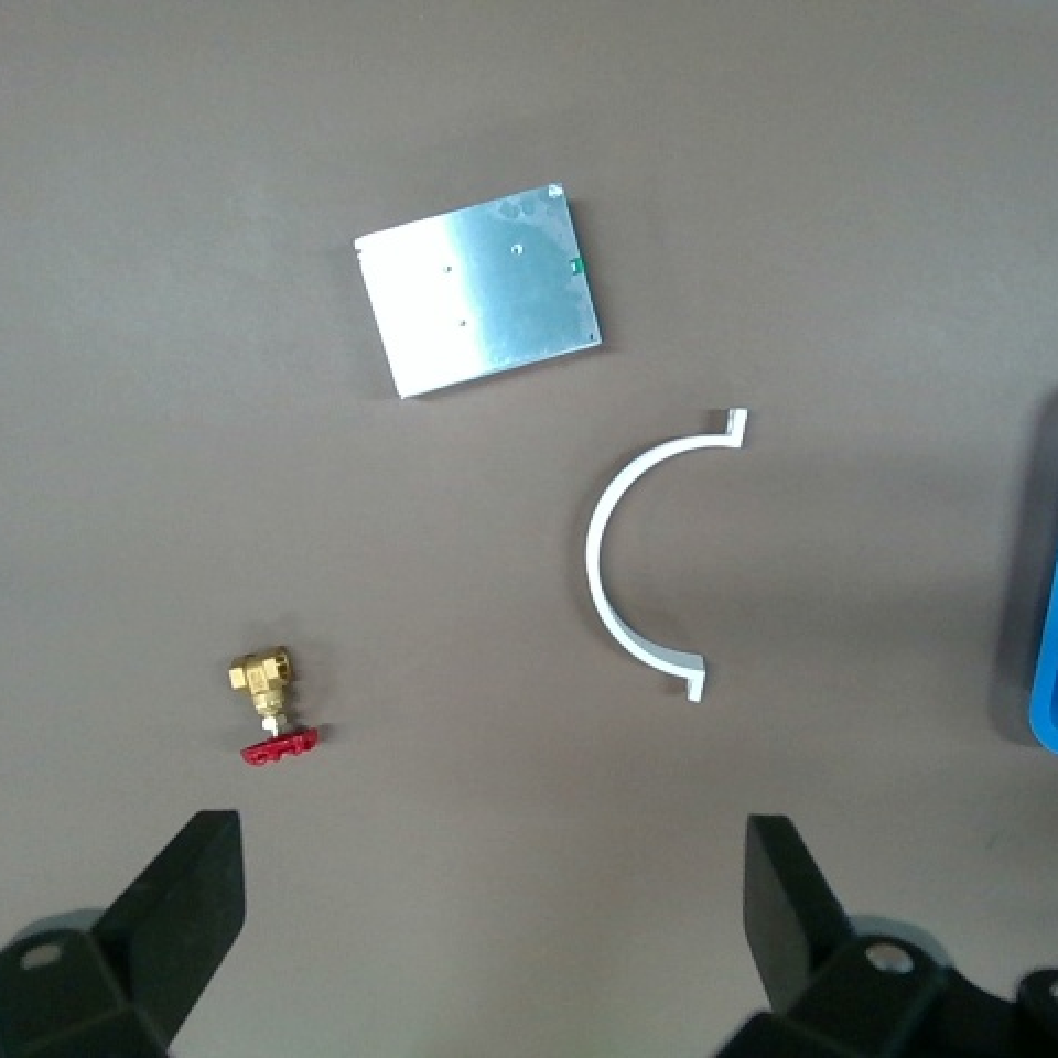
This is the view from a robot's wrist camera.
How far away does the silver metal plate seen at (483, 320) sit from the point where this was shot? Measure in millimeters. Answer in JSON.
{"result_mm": 524}

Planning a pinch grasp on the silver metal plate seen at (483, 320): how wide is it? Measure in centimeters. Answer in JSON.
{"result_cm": 13.2}

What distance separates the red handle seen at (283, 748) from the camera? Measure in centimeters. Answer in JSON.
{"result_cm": 58.1}

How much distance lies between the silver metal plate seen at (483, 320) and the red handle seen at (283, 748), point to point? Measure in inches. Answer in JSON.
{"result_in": 12.4}

